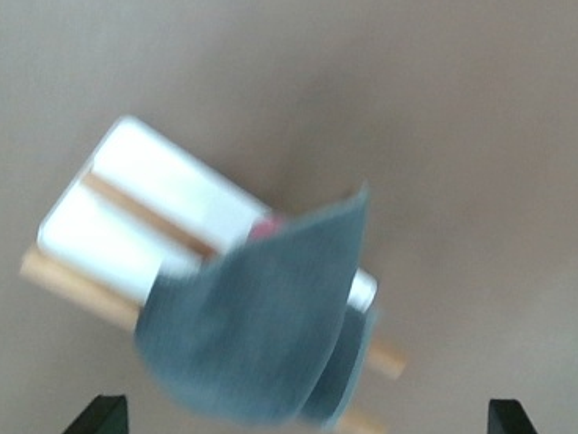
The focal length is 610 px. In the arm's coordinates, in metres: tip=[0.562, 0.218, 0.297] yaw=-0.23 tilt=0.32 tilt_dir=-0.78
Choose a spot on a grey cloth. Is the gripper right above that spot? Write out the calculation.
Grey cloth: at (277, 365)
Where the gripper would land: (223, 166)
Error right in the image ≈ 0.010 m
Error up in the image ≈ -0.073 m
Image right, in the arm's axes = (cos(yaw), sin(yaw)) = (cos(-0.23), sin(-0.23)) = (0.974, -0.228)
Image up, in the arm's axes = (-sin(yaw), cos(yaw)) = (0.228, 0.974)
Move = error right × image right + error up × image up = 0.010 × (0.974, -0.228) + (-0.073) × (0.228, 0.974) = (-0.007, -0.073) m
Target = tip + move = (0.562, 0.218) + (-0.007, -0.073) = (0.555, 0.145) m
Distance to move = √((-0.007)² + (-0.073)²) = 0.073 m
Lined up (within 0.02 m)? 0.073 ≥ 0.02, so no
